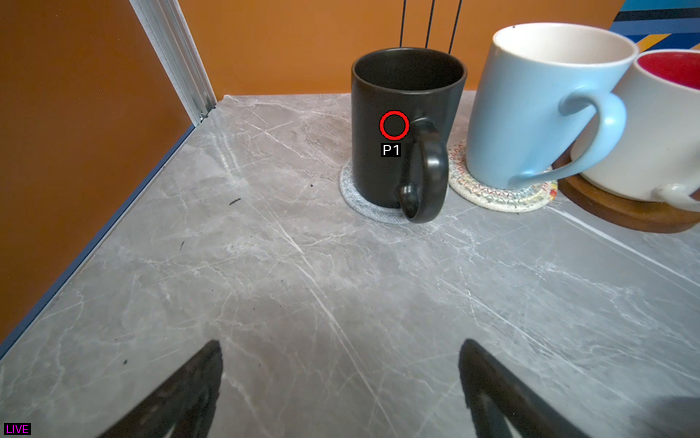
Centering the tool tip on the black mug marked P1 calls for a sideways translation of 1.5 inches right.
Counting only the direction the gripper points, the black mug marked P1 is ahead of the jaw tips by 4.4 inches.
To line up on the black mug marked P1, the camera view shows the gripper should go up.
